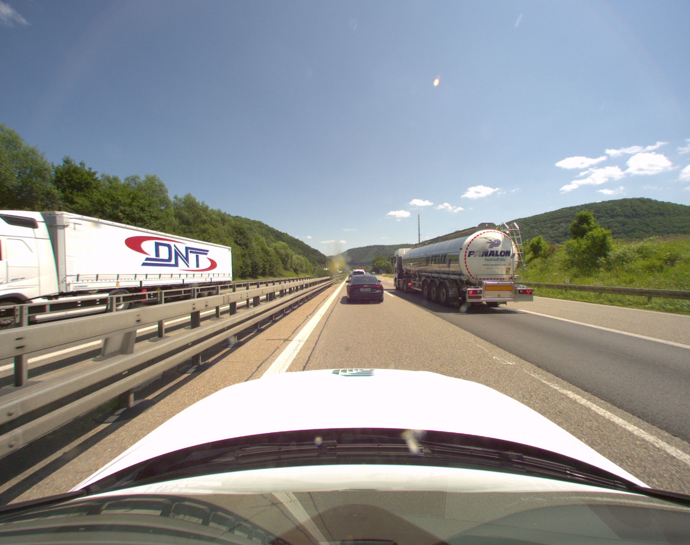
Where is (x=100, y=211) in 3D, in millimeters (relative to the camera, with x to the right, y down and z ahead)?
(-26915, -6387, 27884)

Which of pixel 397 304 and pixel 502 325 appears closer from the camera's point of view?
pixel 502 325

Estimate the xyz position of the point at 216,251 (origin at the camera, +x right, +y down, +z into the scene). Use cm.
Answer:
(-1069, -157, 2066)

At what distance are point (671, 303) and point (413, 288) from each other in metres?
11.2

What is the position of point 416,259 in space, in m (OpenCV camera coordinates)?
(4.26, -0.76, 16.56)

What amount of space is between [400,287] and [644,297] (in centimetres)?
1341

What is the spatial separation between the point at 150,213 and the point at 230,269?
51.9 ft

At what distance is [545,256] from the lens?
78.7 feet

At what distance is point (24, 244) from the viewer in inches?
337

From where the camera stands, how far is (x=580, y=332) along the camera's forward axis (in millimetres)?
6229

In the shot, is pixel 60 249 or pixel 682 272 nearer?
pixel 60 249

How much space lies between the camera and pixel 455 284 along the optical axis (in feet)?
34.9

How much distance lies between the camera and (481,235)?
30.6 feet

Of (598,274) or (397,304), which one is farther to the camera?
(598,274)

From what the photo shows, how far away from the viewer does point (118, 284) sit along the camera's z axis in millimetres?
11798

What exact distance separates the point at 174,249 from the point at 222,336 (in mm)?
14469

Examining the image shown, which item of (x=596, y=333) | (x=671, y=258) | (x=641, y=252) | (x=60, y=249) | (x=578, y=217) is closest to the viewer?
(x=596, y=333)

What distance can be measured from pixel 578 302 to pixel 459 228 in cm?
669

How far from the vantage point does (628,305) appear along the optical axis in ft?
35.3

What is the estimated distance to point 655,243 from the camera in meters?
15.6

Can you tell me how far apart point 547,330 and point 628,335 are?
5.18 feet

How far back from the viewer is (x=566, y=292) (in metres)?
14.1

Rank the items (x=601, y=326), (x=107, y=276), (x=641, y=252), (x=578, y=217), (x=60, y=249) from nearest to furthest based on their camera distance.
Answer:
(x=601, y=326)
(x=60, y=249)
(x=107, y=276)
(x=641, y=252)
(x=578, y=217)
